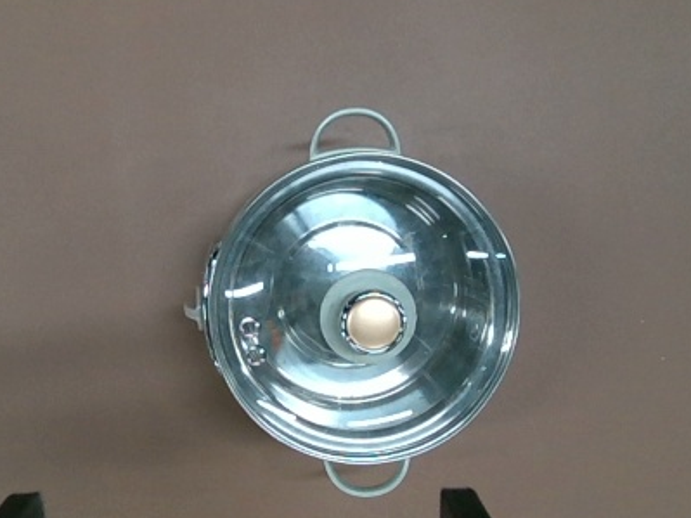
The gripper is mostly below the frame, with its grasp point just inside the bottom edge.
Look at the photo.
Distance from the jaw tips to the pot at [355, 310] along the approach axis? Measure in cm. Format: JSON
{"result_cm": 31.8}
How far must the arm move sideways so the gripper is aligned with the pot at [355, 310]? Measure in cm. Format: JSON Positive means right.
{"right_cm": 6.2}
